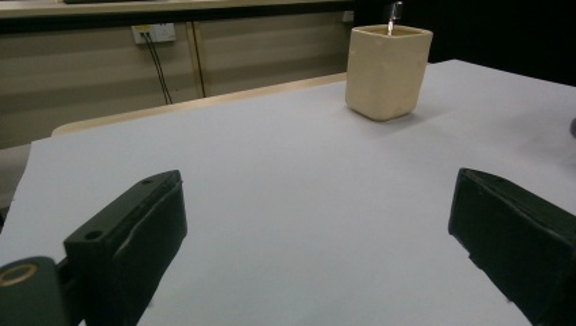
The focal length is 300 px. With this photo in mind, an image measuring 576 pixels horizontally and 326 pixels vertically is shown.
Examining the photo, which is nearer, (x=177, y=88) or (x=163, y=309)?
(x=163, y=309)

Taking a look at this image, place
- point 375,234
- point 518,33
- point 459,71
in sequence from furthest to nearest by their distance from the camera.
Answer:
point 518,33
point 459,71
point 375,234

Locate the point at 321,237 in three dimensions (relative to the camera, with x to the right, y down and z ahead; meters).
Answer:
(0.025, 0.056, 0.226)

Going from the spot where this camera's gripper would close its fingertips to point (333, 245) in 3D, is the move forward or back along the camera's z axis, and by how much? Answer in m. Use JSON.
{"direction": "forward", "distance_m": 0.106}

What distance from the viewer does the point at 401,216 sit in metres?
0.245

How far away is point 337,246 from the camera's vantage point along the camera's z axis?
21.9 cm

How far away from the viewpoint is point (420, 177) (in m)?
0.291

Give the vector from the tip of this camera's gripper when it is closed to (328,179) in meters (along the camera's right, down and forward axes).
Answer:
(0.029, 0.009, 0.174)

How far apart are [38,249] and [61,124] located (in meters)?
1.325

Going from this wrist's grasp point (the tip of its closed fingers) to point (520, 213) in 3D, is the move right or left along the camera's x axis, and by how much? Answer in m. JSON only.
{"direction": "right", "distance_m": 0.046}

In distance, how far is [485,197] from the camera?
8.1cm

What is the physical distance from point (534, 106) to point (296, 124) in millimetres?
364

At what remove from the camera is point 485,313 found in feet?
0.573

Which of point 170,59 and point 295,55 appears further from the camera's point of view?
point 295,55

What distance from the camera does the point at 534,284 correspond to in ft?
0.218

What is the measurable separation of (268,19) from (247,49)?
0.188 m

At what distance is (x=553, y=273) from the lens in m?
0.062

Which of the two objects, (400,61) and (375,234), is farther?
(400,61)

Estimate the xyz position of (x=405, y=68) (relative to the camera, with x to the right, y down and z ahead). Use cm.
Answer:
(14.2, -11.5, 35.7)

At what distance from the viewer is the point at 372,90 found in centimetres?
37.6

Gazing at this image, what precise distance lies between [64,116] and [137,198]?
59.41 inches

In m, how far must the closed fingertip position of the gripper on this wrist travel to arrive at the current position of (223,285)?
0.119

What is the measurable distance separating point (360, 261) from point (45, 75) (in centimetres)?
144.7

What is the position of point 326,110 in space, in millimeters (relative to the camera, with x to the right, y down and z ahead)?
(55, -77, 429)

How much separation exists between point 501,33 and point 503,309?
1.041 metres

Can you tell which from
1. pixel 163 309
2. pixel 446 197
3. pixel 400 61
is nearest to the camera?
pixel 163 309

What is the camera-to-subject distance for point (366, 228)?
0.765 ft
